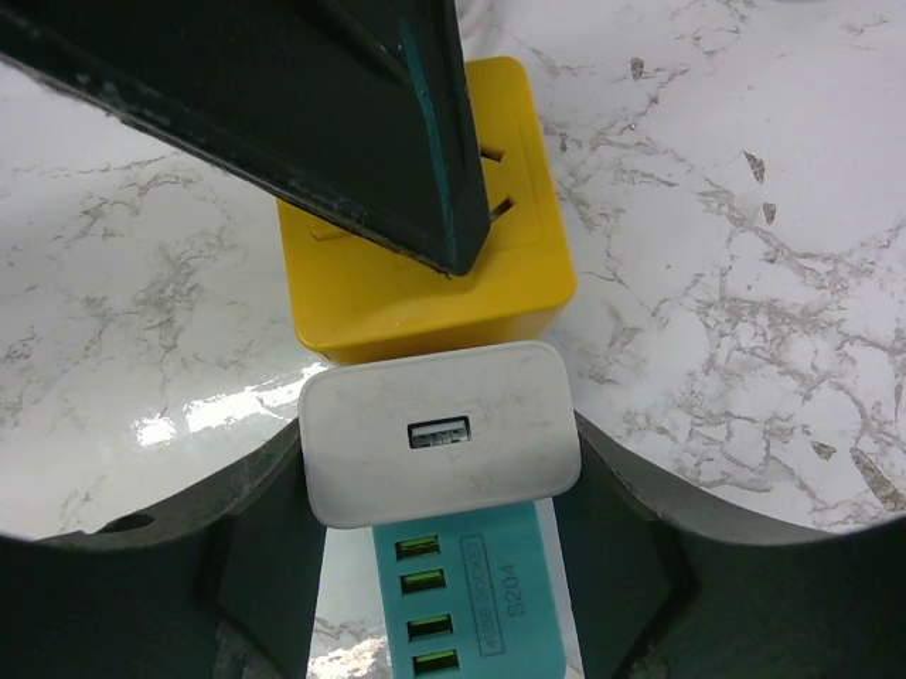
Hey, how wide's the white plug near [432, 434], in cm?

3.1cm

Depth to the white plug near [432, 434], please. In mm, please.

111mm

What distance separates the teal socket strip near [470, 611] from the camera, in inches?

6.1in

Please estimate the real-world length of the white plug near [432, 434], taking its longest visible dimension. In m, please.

0.054m

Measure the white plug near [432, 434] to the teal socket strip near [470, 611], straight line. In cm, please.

7.3cm

